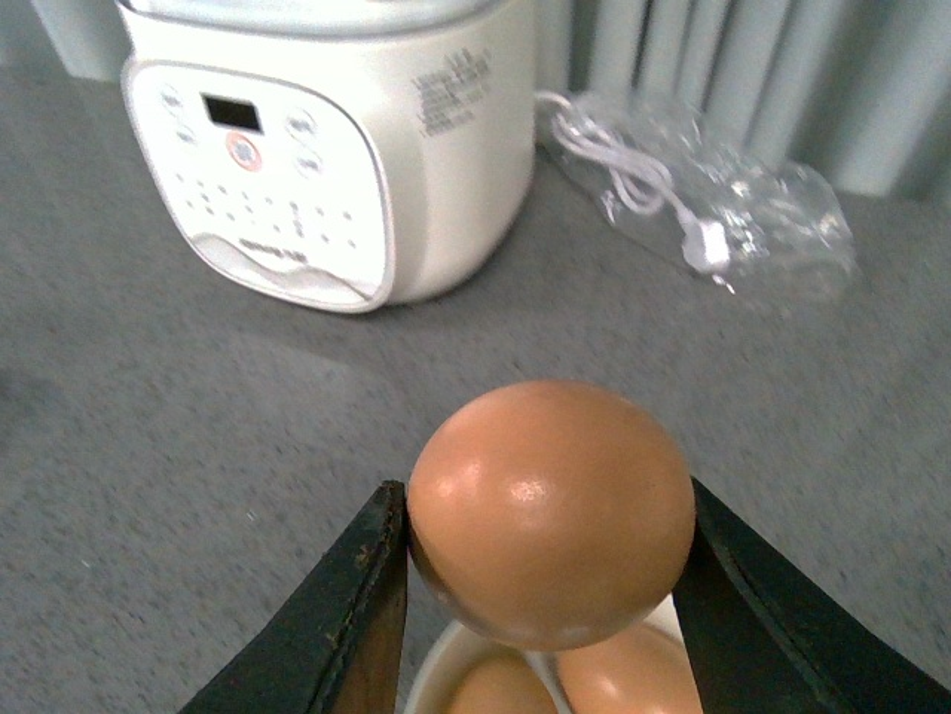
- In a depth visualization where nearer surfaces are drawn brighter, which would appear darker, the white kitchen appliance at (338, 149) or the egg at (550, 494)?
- the white kitchen appliance
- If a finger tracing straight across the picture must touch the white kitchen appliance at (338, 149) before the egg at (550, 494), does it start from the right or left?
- left
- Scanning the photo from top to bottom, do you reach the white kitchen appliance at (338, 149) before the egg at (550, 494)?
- yes
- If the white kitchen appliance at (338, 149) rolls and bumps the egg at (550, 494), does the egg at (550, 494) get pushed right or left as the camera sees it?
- right
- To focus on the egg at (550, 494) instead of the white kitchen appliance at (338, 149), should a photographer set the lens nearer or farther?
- nearer
